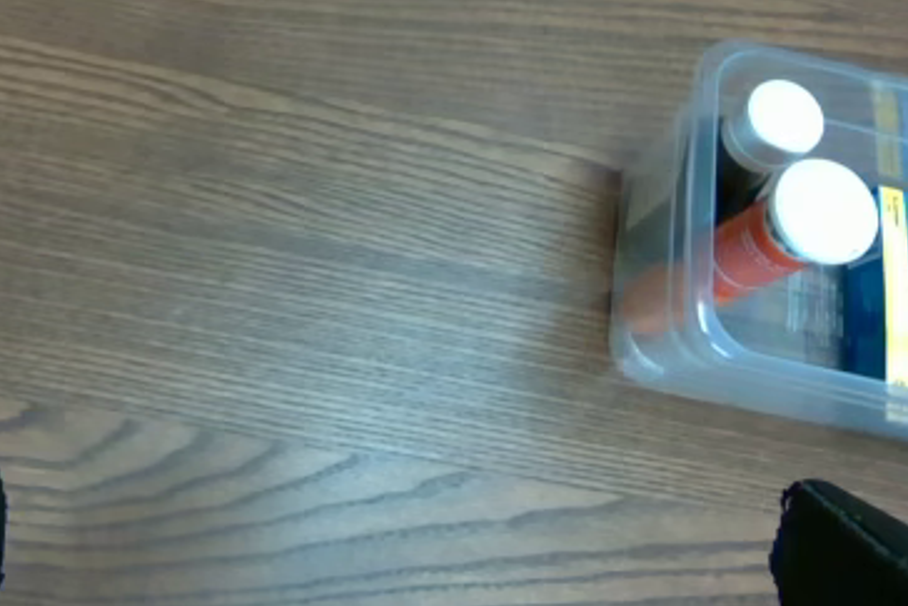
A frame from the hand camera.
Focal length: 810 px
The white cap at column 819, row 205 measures 3.5 cm across.
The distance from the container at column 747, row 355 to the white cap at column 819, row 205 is 5.7 cm.
